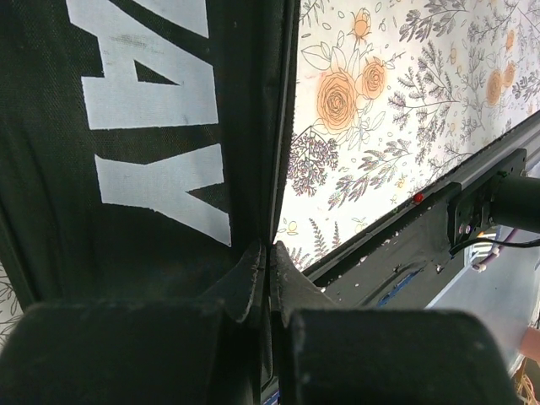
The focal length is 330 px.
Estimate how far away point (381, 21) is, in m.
0.23
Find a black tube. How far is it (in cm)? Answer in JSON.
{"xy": [516, 198], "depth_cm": 37.4}
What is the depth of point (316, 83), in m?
0.21
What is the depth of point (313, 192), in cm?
22.9
